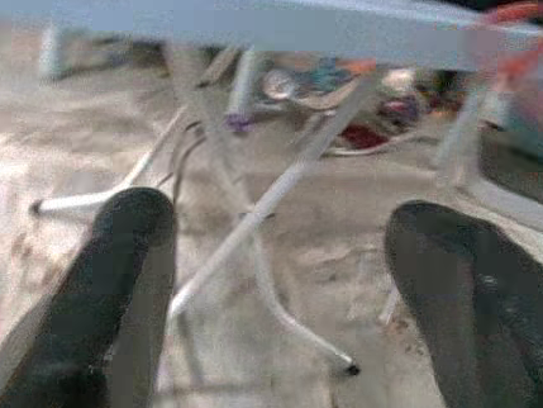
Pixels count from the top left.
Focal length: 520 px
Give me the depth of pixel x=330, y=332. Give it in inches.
45.4 in

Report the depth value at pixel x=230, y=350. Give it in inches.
41.1 in

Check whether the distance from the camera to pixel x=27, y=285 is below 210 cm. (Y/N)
Y

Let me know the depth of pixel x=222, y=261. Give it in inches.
30.8 in

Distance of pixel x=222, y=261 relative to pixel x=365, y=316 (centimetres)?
56.1 cm

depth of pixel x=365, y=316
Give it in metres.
1.225 m

